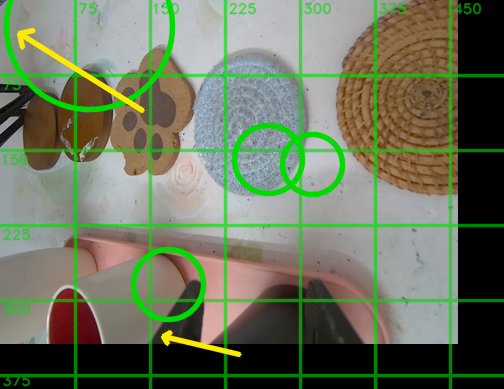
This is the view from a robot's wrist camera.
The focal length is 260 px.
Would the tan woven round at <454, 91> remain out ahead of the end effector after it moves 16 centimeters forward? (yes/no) No
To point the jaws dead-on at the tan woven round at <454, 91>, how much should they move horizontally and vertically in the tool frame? Right by 11.3 centimeters; up by 4.7 centimeters
